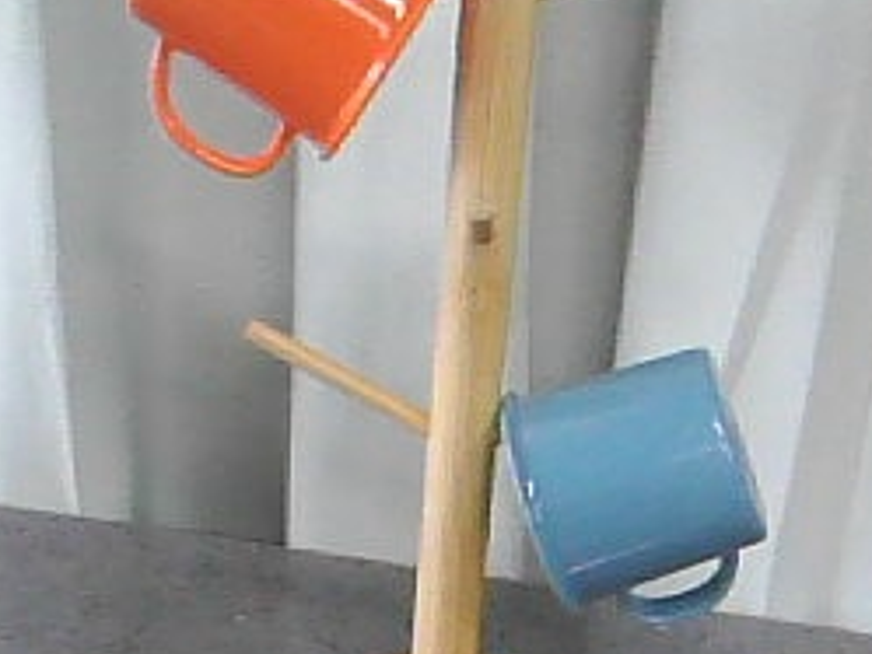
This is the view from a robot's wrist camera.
Report the depth value at the cup @ (632, 473).
[A] 104 cm
[B] 53 cm
[C] 74 cm
[D] 37 cm
[B]
Does the width of the cup @ (632, 473) exceed 3 cm?
[A] No
[B] Yes
[B]
